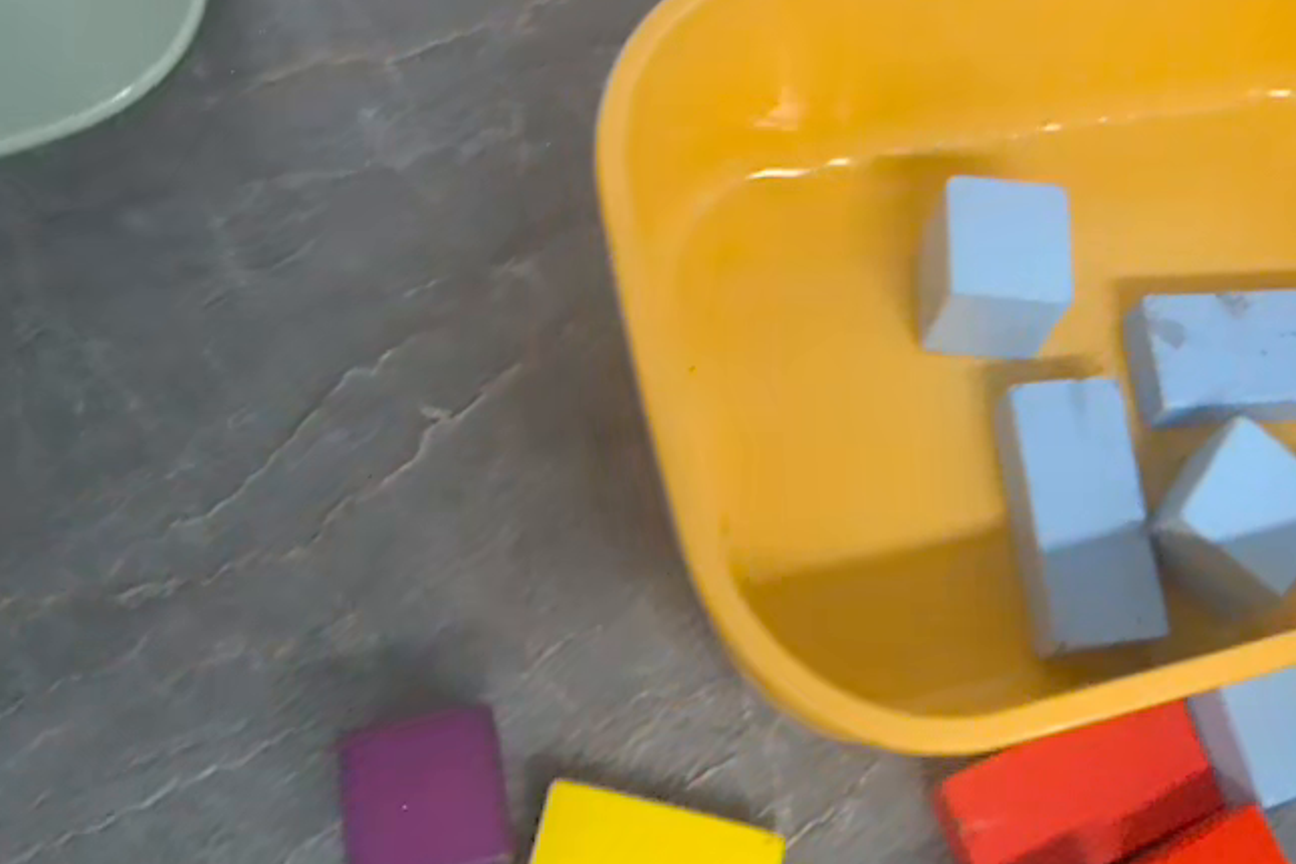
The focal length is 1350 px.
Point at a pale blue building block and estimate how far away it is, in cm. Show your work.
Location: (1094, 595)
Opposite edges: (1053, 380), (1103, 645)
Span in the image = √((1103 − 1053)² + (645 − 380)²) = 270 px
True span ≈ 5.9 cm
Distance = focal length × true span / span in the image = 1350 × 5.9 / 270 = 29.5 cm
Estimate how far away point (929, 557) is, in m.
0.32
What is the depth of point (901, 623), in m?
0.31
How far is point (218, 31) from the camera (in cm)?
33.3
